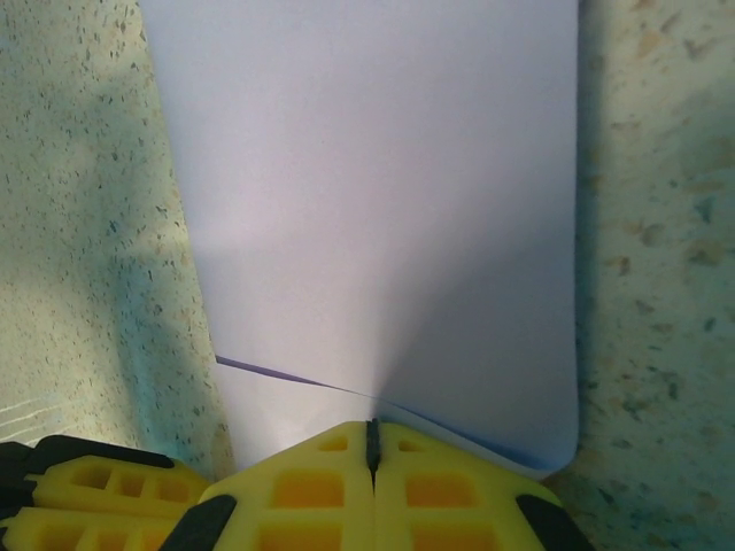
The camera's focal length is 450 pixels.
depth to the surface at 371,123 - 0.08 meters
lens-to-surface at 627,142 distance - 0.06 meters
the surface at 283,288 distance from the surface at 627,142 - 0.08 meters
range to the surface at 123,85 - 0.14 meters
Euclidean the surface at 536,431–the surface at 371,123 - 0.06 meters
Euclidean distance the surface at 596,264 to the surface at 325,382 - 0.07 meters
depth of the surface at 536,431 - 0.07 meters
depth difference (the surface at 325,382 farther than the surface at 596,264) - 0.04 meters
